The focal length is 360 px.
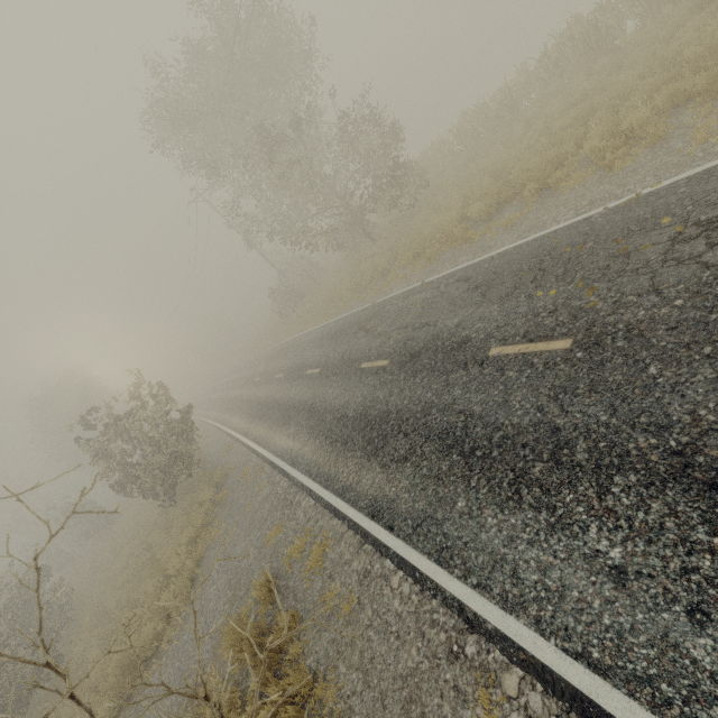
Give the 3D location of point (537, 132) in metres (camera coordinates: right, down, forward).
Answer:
(6.51, -8.23, 13.07)

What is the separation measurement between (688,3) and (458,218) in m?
7.75

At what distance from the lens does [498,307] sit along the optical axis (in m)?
7.30

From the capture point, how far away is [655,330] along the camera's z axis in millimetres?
4336

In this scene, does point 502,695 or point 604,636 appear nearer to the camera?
point 604,636

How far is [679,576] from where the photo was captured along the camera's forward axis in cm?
287

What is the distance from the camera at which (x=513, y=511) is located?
4.28 m

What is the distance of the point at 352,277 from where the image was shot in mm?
19562

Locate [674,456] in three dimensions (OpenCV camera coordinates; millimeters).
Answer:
(2972, 913, 3379)

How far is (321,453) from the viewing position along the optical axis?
926 cm

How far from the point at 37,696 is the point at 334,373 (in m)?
17.5

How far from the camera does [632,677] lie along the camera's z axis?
2.74 m

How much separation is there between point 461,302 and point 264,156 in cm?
1397

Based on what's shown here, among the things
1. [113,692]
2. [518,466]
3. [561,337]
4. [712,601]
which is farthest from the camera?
[113,692]

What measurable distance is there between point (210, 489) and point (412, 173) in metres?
17.7

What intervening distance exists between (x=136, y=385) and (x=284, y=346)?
9723mm

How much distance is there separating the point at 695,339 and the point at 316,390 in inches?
402

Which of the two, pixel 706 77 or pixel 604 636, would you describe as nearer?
pixel 604 636

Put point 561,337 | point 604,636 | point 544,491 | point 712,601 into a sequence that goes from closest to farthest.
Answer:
point 712,601, point 604,636, point 544,491, point 561,337

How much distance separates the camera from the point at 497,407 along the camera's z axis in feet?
18.1

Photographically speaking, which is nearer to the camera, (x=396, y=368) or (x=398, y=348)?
(x=396, y=368)

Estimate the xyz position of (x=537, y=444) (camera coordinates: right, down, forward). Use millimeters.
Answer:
(2278, 1093, 4570)

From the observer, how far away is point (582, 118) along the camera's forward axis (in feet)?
35.4
